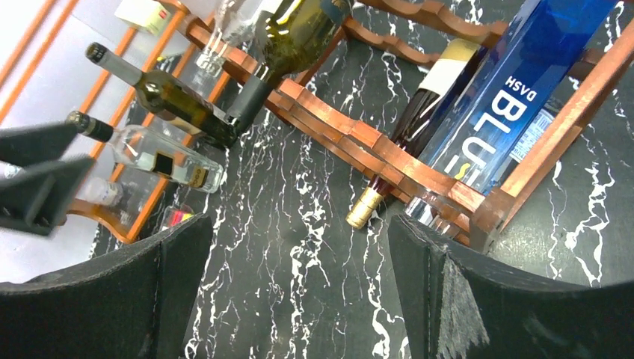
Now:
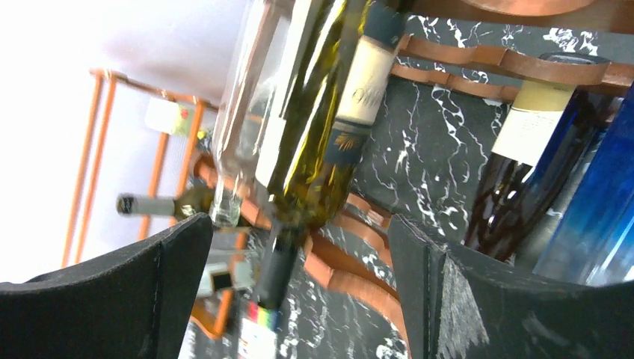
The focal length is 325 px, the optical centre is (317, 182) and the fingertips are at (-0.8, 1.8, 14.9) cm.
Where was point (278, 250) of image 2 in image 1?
[258, 80]
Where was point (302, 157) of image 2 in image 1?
out of view
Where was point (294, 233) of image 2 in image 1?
[274, 68]
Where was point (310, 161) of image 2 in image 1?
[308, 3]
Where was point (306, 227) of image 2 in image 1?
[285, 65]
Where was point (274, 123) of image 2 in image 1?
out of view
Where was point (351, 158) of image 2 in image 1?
[335, 14]
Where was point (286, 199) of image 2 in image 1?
[282, 29]
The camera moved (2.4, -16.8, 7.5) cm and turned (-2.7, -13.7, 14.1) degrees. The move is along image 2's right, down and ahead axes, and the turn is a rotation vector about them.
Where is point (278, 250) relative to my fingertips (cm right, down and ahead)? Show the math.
Same point in image 1: (258, 80)
Lens distortion: small
With the camera's turn undone = (258, 80) rotated by (2.7, 13.7, -14.1) degrees = (311, 74)
Parallax in y = 74 - 250 = -176 px
Pixels from centre = 74 - 182 = -108 px
Depth = (focal length * move down - pixels from centre * move ahead) / parallax = (325 * (-16.8) - (-108) * 7.5) / (-176) = (-5460 - (-810)) / (-176) = -4650 / (-176) = 26.4 cm
Right of the camera = (x - centre x) * depth / focal length = (278 - 317) * 26.4 / 325 = -3.2 cm
Down from the camera = (y - centre y) * depth / focal length = (250 - 182) * 26.4 / 325 = 5.5 cm
From the fingertips = (right, down, depth) - fingertips = (-3.2, 5.5, 26.4) - (-0.8, 1.8, 14.9) = (-2.4, 3.7, 11.5) cm
Between the fingers? no
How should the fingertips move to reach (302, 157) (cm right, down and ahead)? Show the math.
Same point in image 1: out of view, so can't triangulate
Estimated depth ≈ 21.8 cm
Right of the camera = (x - centre x) * depth / focal length = (302 - 317) * 21.8 / 325 = -1.0 cm
Down from the camera = (y - centre y) * depth / focal length = (157 - 182) * 21.8 / 325 = -1.7 cm
From the fingertips = (right, down, depth) - fingertips = (-1.0, -1.7, 21.8) - (-0.8, 1.8, 14.9) = (-0.2, -3.5, 6.9) cm
Between the fingers? no
